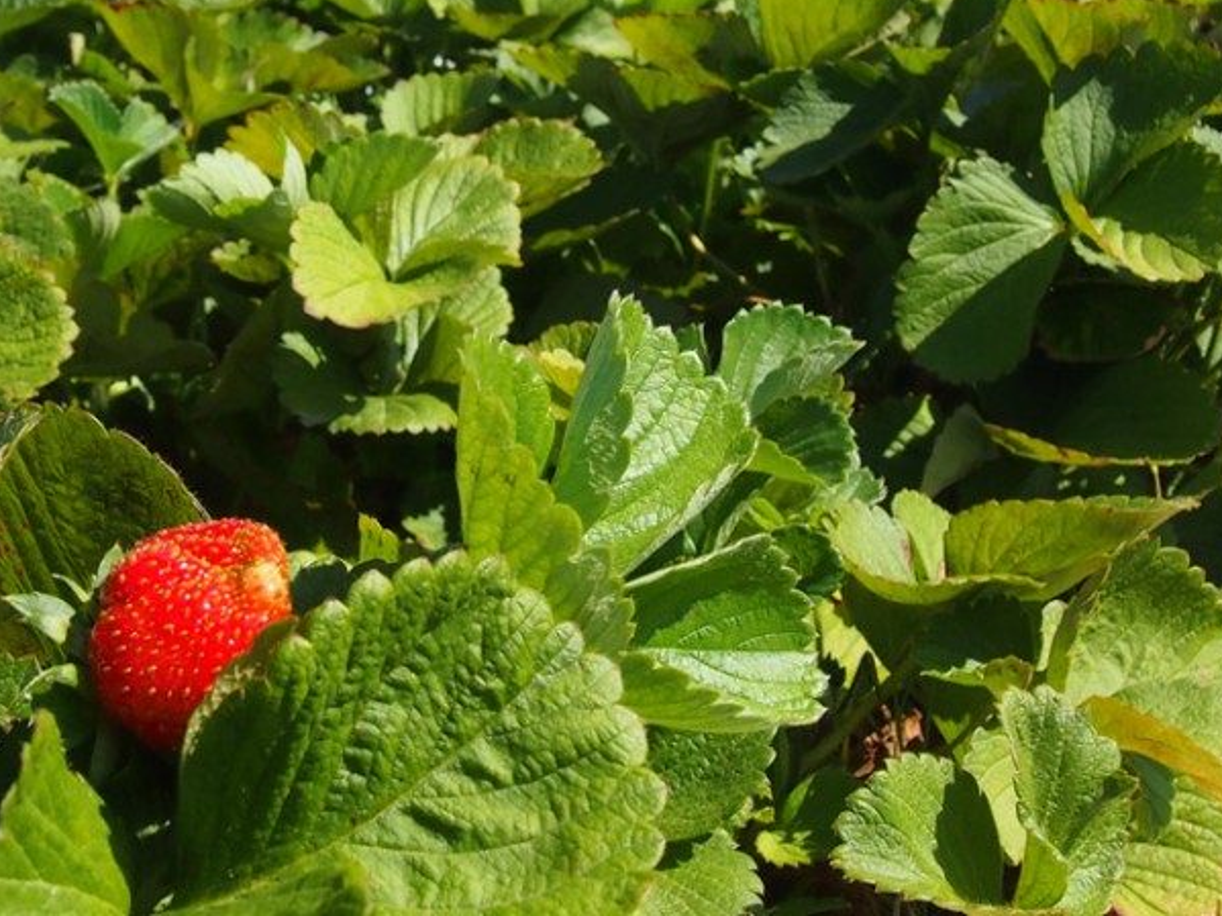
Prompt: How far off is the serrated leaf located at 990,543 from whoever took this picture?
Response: The camera is 0.492 metres from the serrated leaf located at 990,543.

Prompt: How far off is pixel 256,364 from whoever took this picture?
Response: The camera is 0.497 metres from pixel 256,364.

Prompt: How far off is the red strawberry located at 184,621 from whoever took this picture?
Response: The camera is 0.483 metres from the red strawberry located at 184,621.

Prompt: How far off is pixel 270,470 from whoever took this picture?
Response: The camera is 0.499 metres from pixel 270,470.

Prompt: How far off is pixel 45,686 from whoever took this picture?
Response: The camera is 0.484 metres from pixel 45,686.

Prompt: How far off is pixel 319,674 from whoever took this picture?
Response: The camera is 0.482 metres from pixel 319,674.

